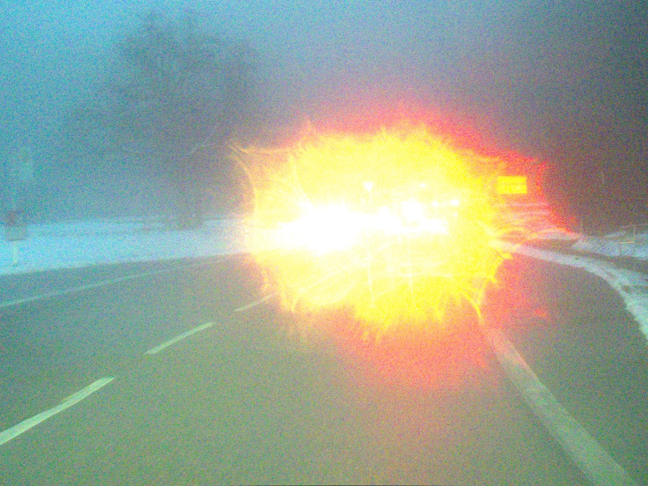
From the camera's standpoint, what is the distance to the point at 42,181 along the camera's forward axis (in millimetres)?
34018

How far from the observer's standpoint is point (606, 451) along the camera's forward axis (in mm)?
9058

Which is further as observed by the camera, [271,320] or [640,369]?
[271,320]

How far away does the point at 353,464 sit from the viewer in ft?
27.5

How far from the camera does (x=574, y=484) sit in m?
7.97

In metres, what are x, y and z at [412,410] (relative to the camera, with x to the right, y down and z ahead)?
(0.68, 1.28, 10.67)

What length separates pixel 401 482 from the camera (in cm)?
793

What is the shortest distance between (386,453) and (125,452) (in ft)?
5.32

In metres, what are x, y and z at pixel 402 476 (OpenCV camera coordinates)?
(0.45, 1.35, 8.04)

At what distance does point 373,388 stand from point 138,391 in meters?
2.13

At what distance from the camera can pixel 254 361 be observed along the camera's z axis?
13.6m

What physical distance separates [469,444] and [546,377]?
416cm

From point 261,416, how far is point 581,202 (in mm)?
59850

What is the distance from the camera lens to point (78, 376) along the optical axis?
40.6 ft

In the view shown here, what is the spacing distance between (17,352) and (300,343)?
3.38 metres

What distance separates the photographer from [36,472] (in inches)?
308

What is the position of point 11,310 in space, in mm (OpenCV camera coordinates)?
(-4334, 924, 19300)

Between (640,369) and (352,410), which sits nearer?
(352,410)

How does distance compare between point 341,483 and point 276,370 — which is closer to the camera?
point 341,483

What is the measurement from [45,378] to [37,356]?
1.75 metres

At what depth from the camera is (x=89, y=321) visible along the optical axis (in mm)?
17587

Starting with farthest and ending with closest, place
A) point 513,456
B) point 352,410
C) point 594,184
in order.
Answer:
point 594,184, point 352,410, point 513,456

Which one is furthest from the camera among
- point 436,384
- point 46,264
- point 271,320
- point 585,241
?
point 585,241
